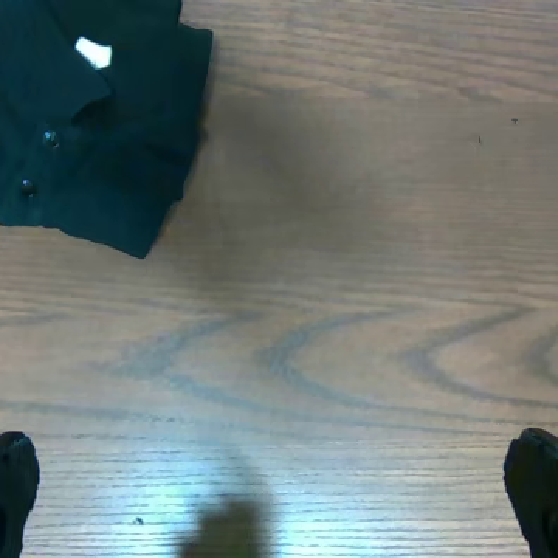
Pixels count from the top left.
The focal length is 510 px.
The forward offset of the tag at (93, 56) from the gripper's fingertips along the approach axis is 34 cm.
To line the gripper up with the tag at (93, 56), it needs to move 14 cm left.
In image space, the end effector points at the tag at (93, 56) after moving up.
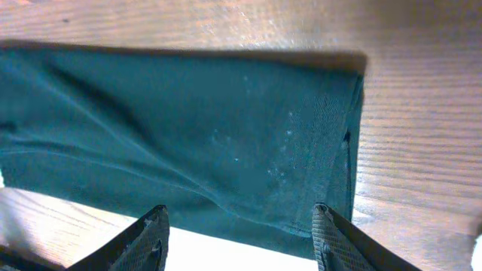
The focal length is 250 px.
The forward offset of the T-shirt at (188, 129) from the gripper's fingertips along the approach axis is 12 cm.
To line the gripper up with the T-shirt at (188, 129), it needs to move 4 cm left.
